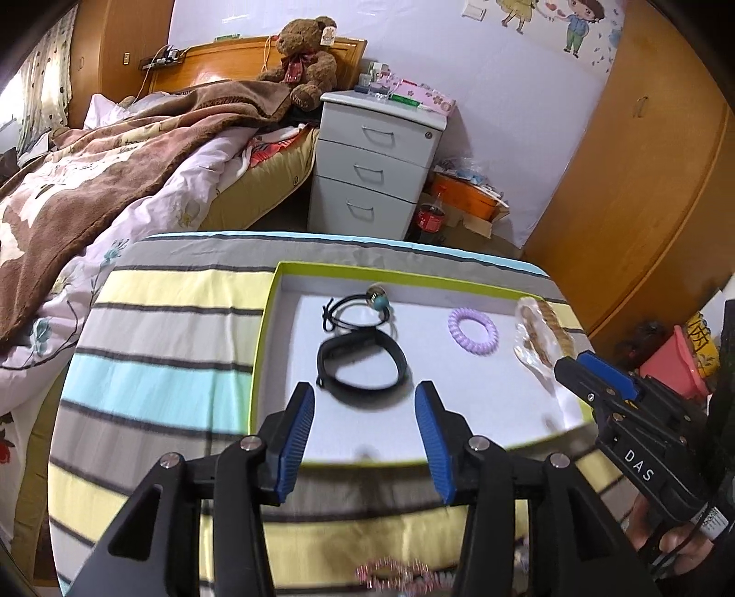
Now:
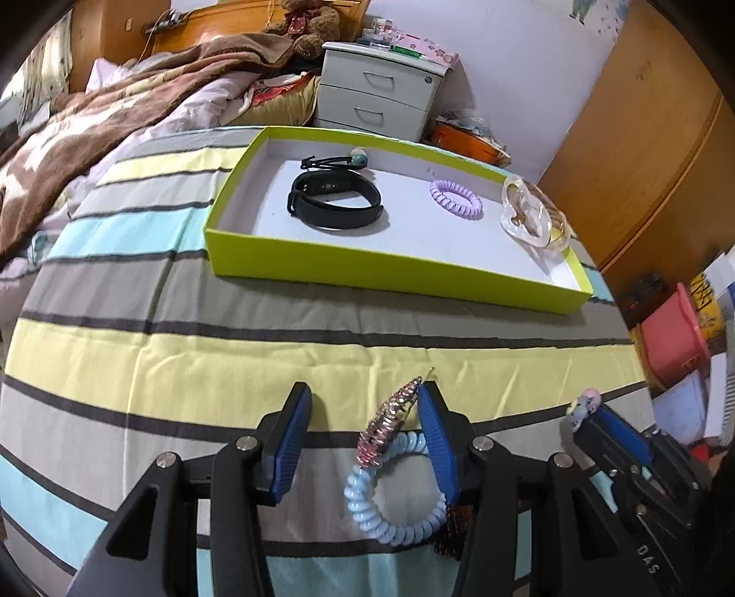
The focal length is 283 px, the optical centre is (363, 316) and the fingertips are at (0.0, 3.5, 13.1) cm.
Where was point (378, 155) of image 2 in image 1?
[397, 289]
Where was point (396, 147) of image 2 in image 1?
[414, 279]
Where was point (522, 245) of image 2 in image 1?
[533, 370]
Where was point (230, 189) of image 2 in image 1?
[260, 360]
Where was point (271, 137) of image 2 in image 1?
[285, 273]
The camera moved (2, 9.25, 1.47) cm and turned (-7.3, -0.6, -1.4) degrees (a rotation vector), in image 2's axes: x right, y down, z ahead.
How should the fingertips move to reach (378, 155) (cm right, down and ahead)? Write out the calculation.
Same point in image 1: (397, 289)
Lens distortion: too large to triangulate
Depth ≈ 22.8 cm
Right of the camera ≈ 1.4 cm
Down from the camera ≈ -14.7 cm
Offset = (right, down, depth) - fingertips = (1.4, -14.7, 22.8) - (0.0, 3.5, 13.1) = (1.4, -18.2, 9.7) cm
Is that point where the fingertips would close? no
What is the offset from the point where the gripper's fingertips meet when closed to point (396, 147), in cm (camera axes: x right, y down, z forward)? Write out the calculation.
Same point in image 1: (414, 279)
Lens distortion: too large to triangulate
Depth ≈ 22.3 cm
Right of the camera ≈ 3.0 cm
Down from the camera ≈ -15.4 cm
Offset = (right, down, depth) - fingertips = (3.0, -15.4, 22.3) - (0.0, 3.5, 13.1) = (3.0, -18.9, 9.2) cm
Is that point where the fingertips would close? no
